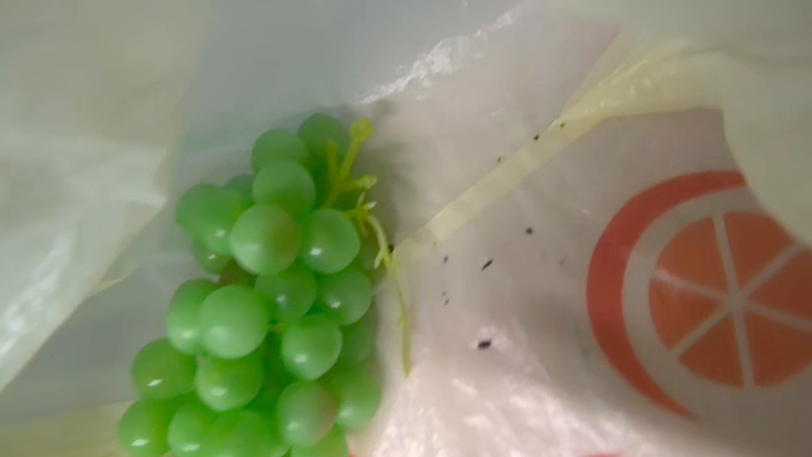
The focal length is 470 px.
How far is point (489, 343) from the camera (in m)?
0.16
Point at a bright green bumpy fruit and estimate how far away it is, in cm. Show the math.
Location: (265, 234)
Opposite edges: (229, 239), (299, 239)
Size in pixels = 299 - 229 = 70 px
Actual size ≈ 1.9 cm
Distance from the camera = focal length * actual size / size in pixels = 470 * 1.9 / 70 = 12.8 cm
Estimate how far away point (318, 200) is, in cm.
15.0
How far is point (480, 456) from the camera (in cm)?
15.7
